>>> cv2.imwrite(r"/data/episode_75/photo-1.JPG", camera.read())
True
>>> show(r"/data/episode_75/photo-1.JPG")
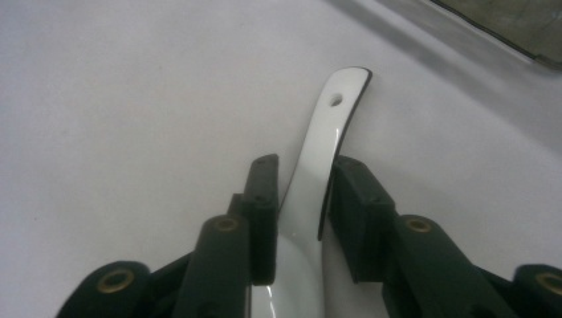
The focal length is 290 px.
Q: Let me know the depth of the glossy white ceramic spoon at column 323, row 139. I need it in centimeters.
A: The depth is 9.5 centimetres.
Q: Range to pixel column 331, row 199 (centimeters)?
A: Its depth is about 9.2 centimetres.
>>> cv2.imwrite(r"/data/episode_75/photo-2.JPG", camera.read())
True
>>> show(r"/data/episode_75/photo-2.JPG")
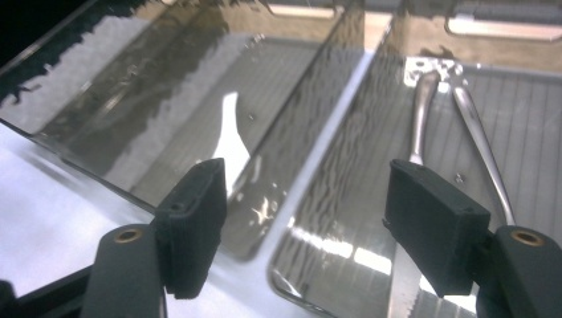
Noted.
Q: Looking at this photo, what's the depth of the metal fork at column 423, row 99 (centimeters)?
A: 25.9 centimetres or so.
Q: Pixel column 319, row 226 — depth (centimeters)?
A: Close to 18.6 centimetres.
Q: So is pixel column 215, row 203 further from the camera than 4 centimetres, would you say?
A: yes
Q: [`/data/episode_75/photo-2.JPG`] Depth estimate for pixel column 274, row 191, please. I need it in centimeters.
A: Pixel column 274, row 191 sits about 21.6 centimetres away.
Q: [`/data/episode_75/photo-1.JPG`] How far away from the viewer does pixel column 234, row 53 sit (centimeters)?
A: About 13.4 centimetres.
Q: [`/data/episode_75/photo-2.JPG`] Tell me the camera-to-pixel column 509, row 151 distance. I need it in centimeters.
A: 21.8 centimetres from the camera.
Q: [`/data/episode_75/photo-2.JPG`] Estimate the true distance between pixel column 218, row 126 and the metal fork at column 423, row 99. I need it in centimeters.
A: It comes to 19.9 centimetres.
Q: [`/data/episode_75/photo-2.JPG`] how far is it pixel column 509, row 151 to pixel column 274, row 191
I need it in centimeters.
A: Just about 18.1 centimetres.
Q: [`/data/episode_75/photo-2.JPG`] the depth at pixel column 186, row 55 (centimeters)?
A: It's roughly 34.2 centimetres from the lens.
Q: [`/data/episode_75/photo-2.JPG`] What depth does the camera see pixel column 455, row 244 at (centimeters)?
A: The depth is 6.8 centimetres.
